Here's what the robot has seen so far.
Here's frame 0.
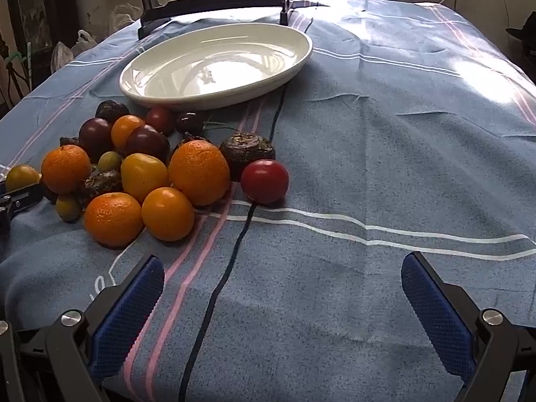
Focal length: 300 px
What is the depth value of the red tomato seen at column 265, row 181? 19.5 cm
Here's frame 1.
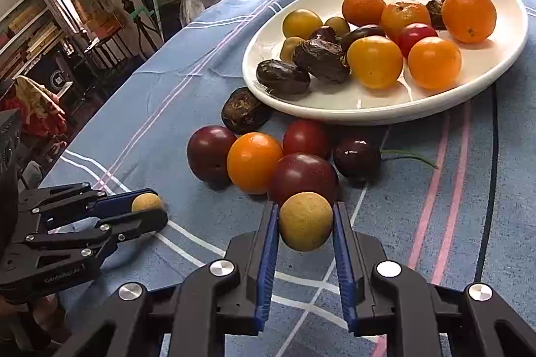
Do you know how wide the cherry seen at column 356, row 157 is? 2.8 cm
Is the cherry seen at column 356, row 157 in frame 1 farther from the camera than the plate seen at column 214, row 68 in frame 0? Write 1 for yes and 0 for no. 0
